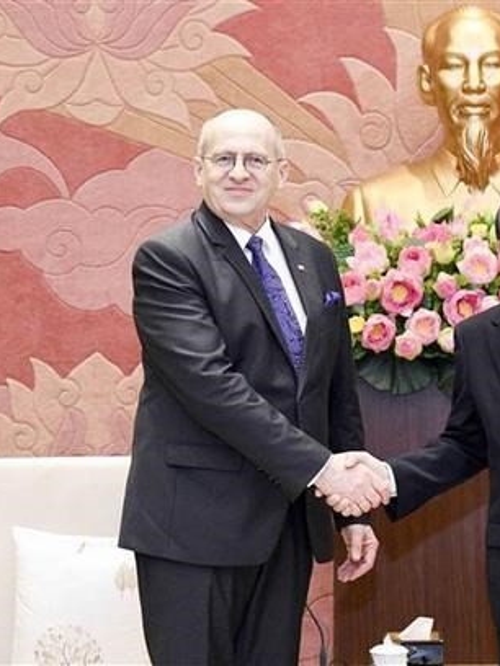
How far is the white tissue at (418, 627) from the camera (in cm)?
252.0
